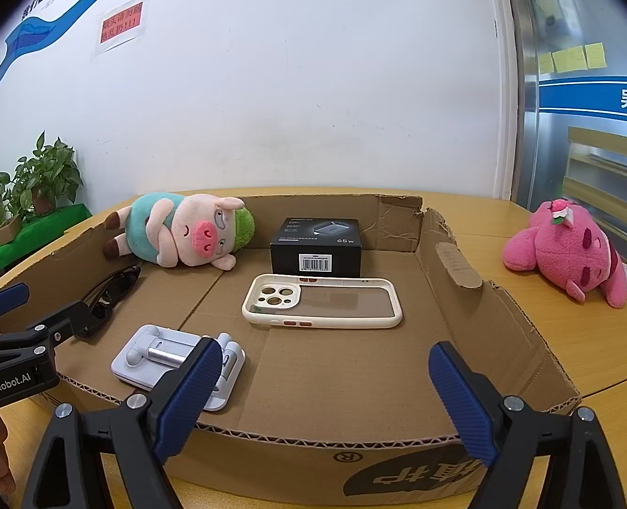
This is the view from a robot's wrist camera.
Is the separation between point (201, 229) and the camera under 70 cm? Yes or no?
yes
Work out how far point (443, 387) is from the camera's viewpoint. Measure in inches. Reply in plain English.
The depth of point (443, 387) is 3 in.
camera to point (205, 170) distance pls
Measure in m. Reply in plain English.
From the viewpoint of this photo, point (205, 170) is 0.89 m away.
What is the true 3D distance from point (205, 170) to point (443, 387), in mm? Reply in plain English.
A string stretched from point (205, 170) to point (443, 387) would measure 964 mm.
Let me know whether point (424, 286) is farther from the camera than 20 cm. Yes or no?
yes
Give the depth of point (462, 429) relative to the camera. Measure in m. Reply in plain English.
Looking through the camera, point (462, 429) is about 0.07 m away.
